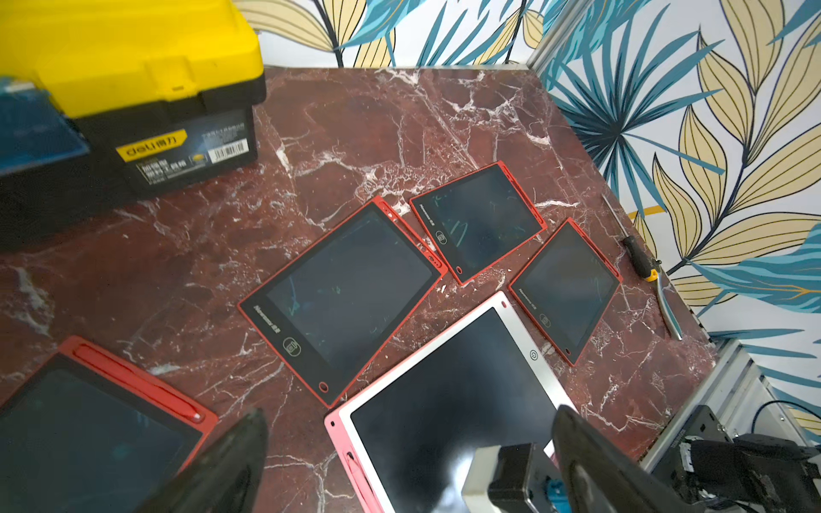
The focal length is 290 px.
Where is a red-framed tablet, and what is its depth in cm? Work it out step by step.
Pixel: (332, 307)
Edges: (281, 358), (416, 234)
Size in the image = sqrt((416 - 281)^2 + (358 - 234)^2) = 183 px
Actual size: about 22.3 cm
Distance = focal length * actual size / size in the image = 290 * 22.3 / 183 = 35.3 cm
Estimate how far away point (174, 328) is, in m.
0.280
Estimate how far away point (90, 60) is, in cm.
18.6
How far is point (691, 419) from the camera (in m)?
0.455
